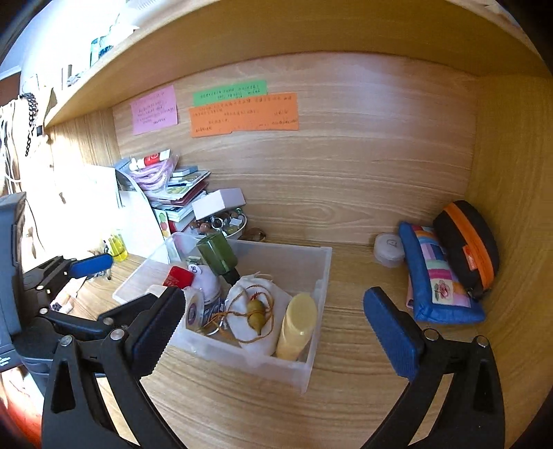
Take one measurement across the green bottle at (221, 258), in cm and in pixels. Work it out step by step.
Real size ≈ 4.0 cm
Edges: (209, 267), (232, 250)
Size in the image = sqrt((232 - 209)^2 + (267 - 250)^2) = 29 px
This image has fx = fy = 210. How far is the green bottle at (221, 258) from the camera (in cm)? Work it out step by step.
Depth = focal length * real size / size in the image = 210 * 4.0 / 29 = 29.0 cm
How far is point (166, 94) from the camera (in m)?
0.325
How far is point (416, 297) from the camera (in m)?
0.210
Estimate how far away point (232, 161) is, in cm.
37.5
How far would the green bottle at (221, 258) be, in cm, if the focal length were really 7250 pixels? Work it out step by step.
Depth = focal length * real size / size in the image = 7250 * 4.0 / 29 = 1000.0 cm
